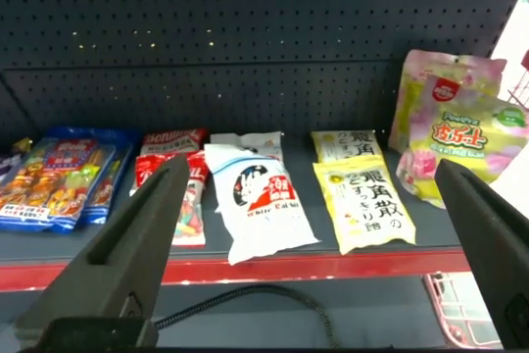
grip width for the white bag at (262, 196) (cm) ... 11.7
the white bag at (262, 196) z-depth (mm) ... 478
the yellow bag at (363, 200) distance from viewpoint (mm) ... 507
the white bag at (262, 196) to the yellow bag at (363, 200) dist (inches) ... 6.3
